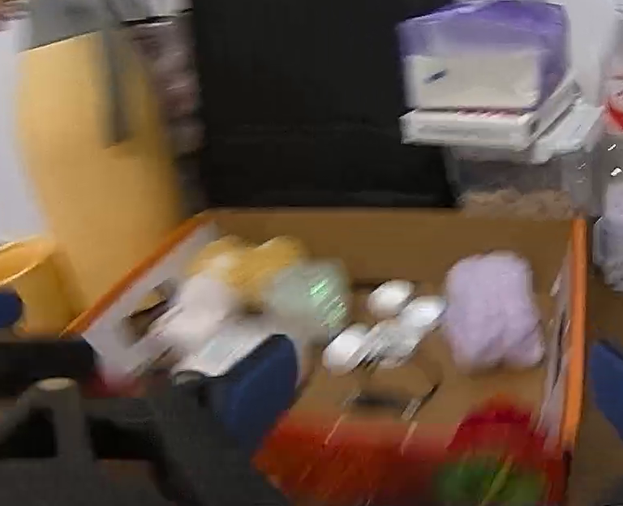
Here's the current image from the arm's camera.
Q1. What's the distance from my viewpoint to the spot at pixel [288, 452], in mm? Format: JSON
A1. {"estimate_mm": 298}

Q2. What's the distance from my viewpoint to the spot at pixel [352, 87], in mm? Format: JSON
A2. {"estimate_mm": 492}

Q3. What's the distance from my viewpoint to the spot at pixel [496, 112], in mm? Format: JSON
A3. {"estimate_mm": 401}

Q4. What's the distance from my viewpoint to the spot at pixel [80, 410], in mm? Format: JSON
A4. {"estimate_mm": 85}

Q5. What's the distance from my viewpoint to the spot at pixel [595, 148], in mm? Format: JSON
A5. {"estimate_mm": 461}

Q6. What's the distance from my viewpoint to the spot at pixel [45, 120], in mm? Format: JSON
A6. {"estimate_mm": 461}

